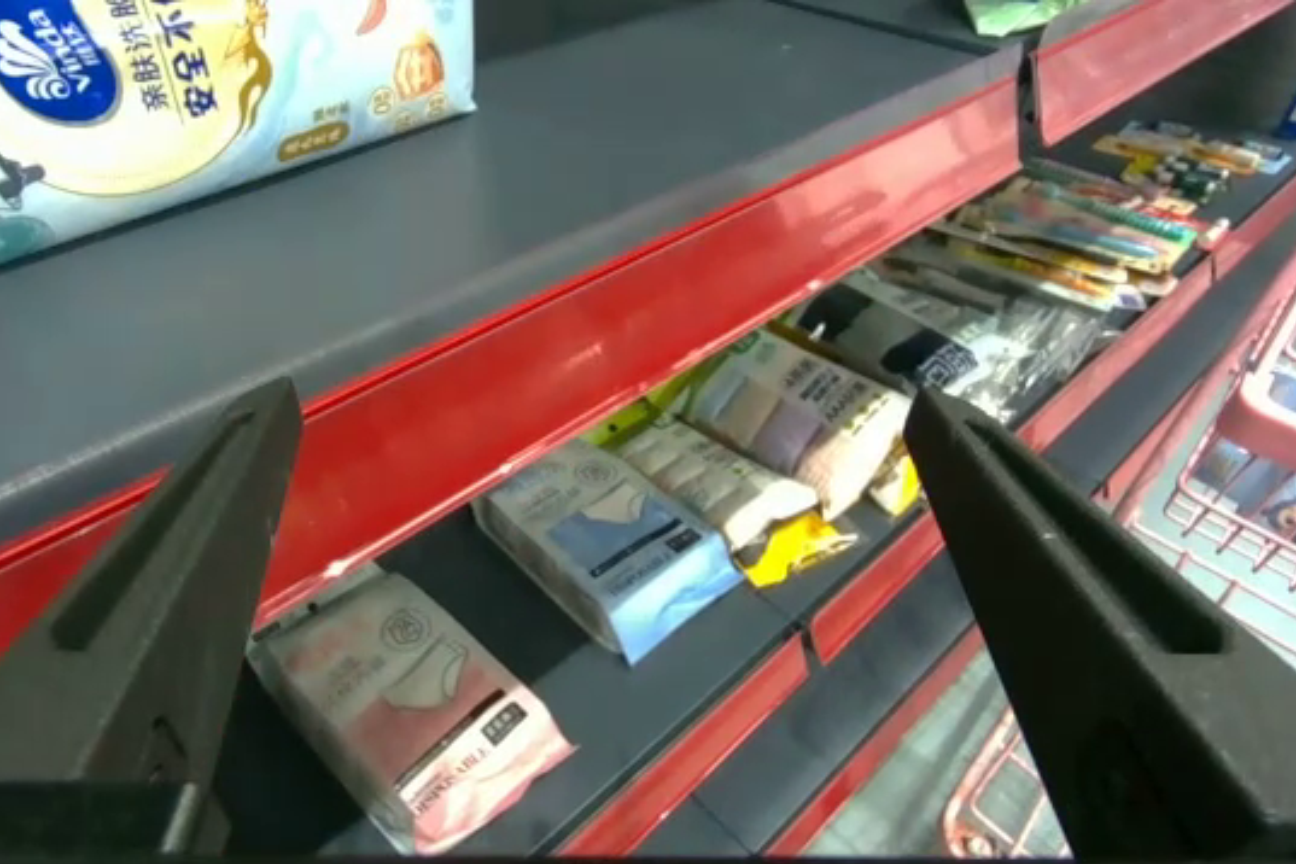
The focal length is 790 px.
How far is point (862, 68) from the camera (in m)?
0.319
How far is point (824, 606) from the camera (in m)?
0.632
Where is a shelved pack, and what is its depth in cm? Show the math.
Position in the image: (423, 725)
Edges: (329, 764), (477, 643)
Size in pixels = sqrt((477 - 329)^2 + (764 - 643)^2) = 191 px
True size ≈ 12.1 cm
Depth = focal length * true size / size in pixels = 790 * 12.1 / 191 = 50.0 cm
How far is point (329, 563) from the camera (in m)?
0.188
